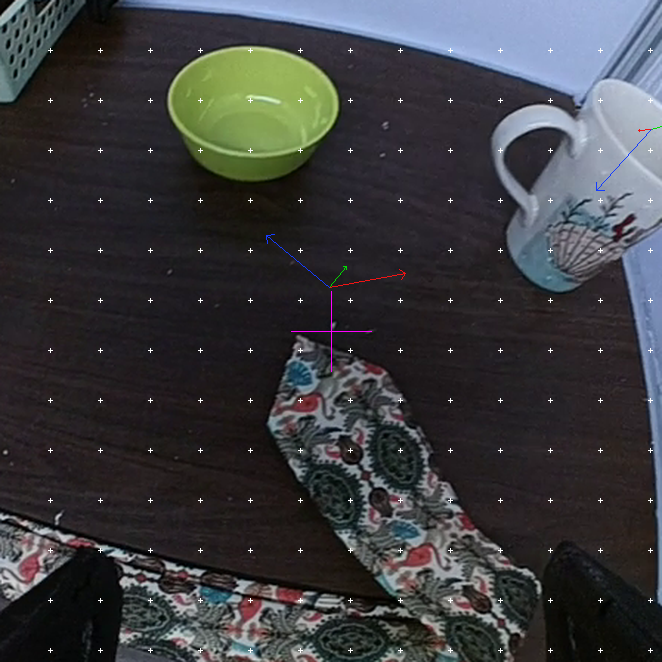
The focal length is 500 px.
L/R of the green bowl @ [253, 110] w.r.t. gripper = left
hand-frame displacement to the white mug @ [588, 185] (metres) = right 0.152, up 0.053 and forward 0.203
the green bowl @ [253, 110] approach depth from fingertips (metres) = 0.321
